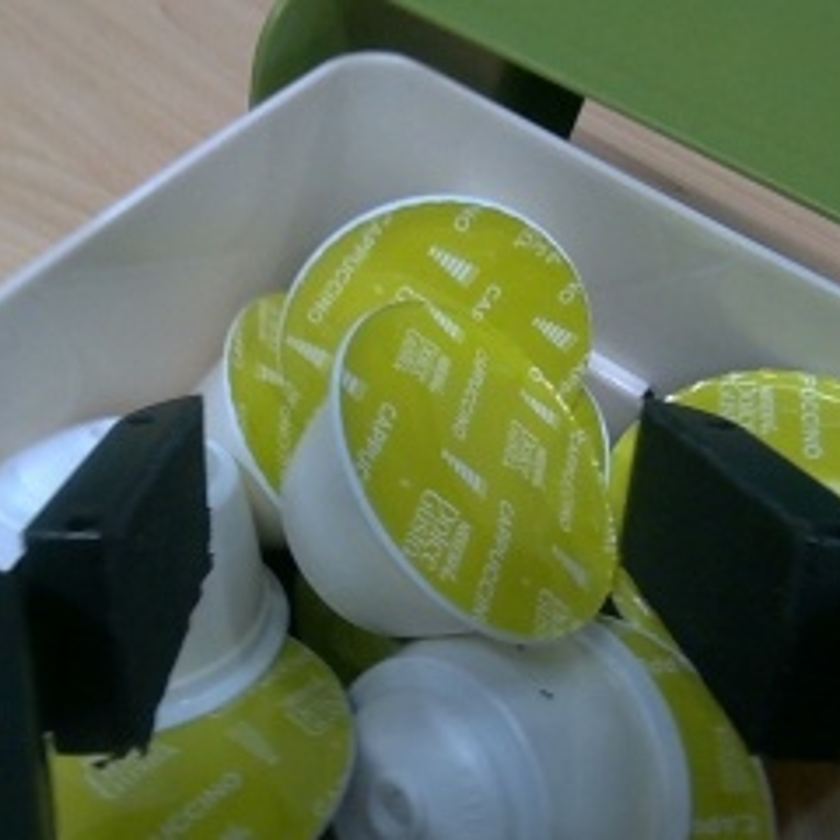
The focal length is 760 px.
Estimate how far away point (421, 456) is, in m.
0.10
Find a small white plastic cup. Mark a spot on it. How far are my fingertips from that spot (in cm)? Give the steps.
Where the fingertips would meet: at (401, 463), depth ≈ 11.2 cm
Small white plastic cup: at (519, 743), depth ≈ 9.7 cm
Ahead = object depth - fingertip depth = 9.7 - 11.2 = -1.5 cm
Right of the fingertips ≈ 1.4 cm
Down from the fingertips ≈ 3.5 cm
Total distance = √(ahead² + right² + down²) = √((-1.5)² + 1.4² + 3.5²) = 4.1 cm
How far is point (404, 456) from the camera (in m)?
0.10
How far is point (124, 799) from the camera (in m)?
0.10
